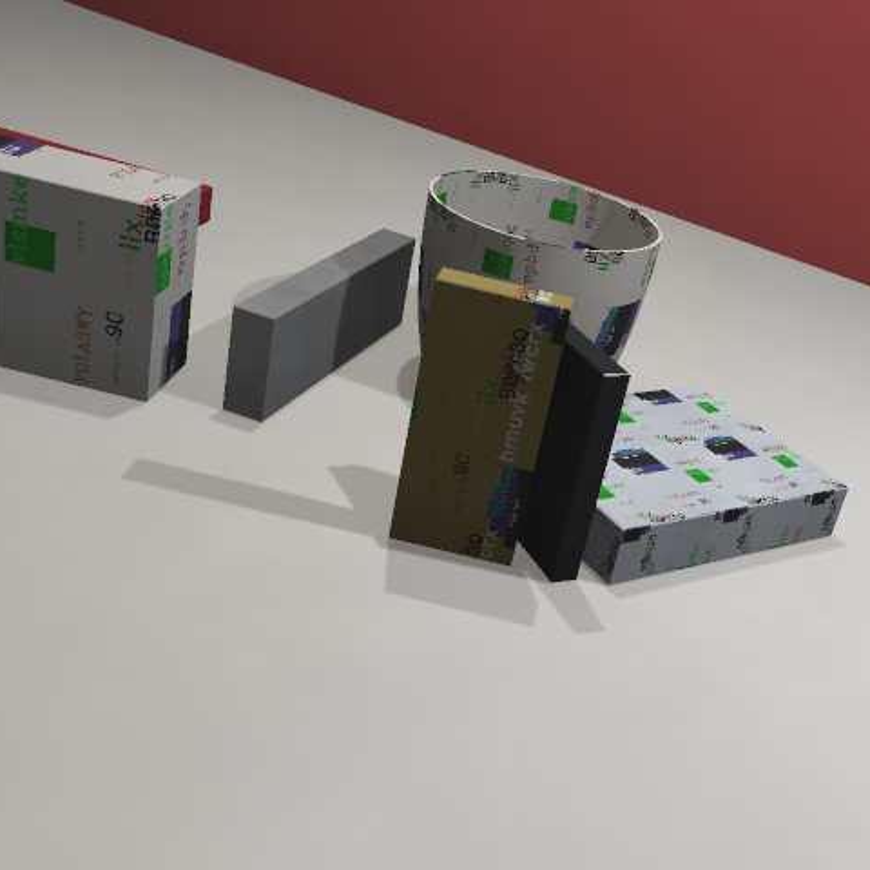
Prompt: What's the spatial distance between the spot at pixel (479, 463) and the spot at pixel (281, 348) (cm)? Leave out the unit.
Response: 16

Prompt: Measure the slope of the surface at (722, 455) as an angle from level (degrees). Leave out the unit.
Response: 0

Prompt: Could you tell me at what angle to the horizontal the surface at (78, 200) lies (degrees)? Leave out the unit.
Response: 89

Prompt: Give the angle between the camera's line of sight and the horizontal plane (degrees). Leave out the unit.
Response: 27

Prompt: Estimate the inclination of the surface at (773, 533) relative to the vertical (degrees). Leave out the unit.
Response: 0

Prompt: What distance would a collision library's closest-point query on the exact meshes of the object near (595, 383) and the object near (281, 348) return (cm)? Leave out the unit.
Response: 15

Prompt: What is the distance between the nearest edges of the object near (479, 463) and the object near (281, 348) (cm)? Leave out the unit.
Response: 12

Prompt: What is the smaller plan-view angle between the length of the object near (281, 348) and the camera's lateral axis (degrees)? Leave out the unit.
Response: 67

